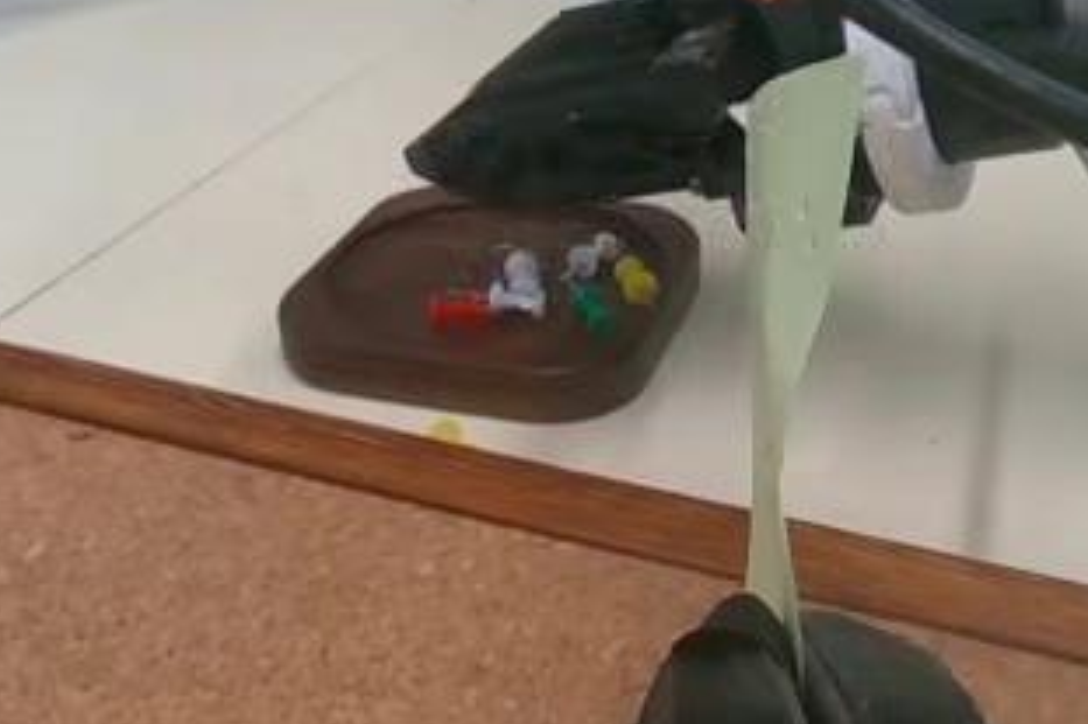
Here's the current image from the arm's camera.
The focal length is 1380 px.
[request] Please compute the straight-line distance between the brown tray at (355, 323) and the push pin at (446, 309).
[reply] 0.021 m.
